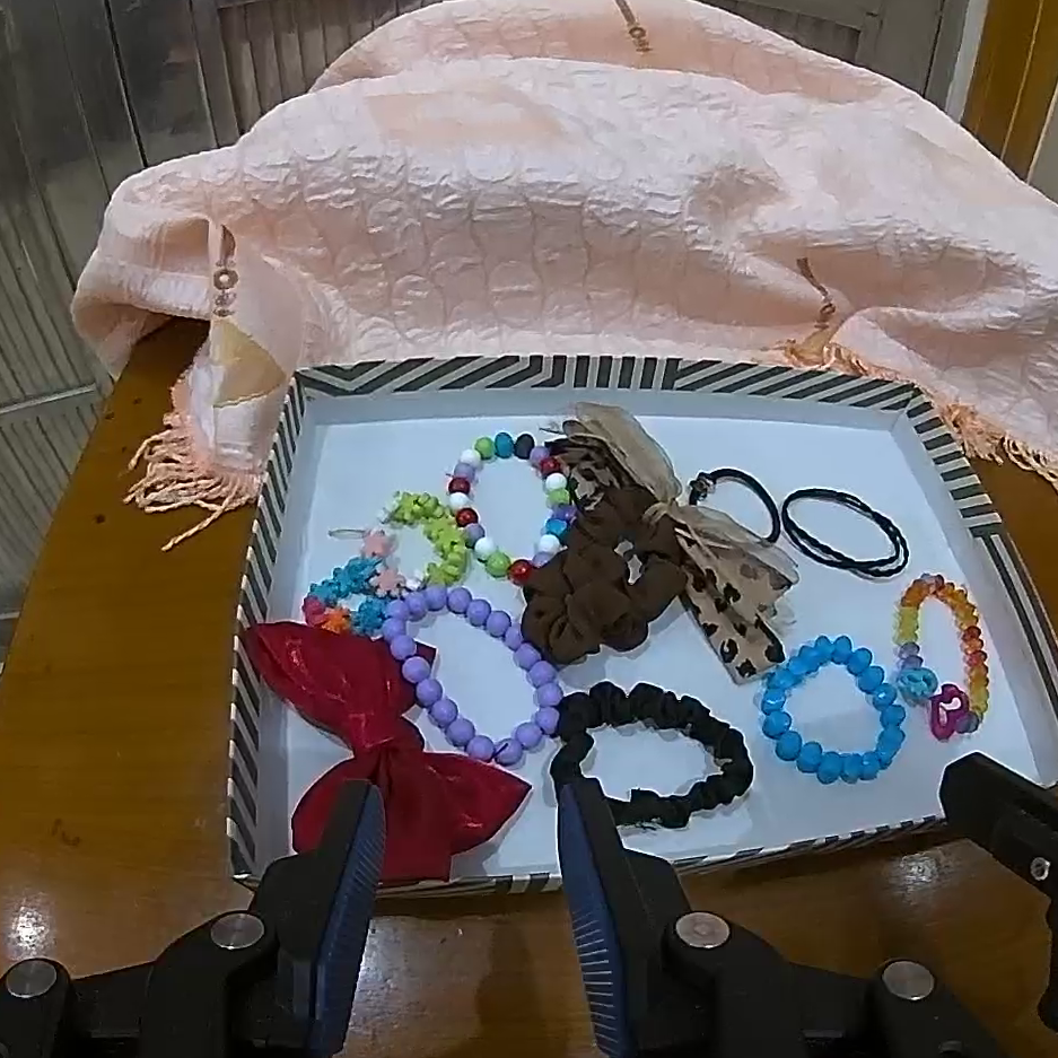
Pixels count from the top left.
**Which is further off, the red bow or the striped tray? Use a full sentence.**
Between the red bow and the striped tray, the one lying at greater depth is the striped tray.

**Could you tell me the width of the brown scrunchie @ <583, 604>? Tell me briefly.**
Width-wise, the brown scrunchie @ <583, 604> comes in at 4.3 centimeters.

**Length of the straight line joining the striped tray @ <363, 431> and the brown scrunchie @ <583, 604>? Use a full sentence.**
In the real scene, the striped tray @ <363, 431> and the brown scrunchie @ <583, 604> are separated by 14.9 centimeters, point to point.

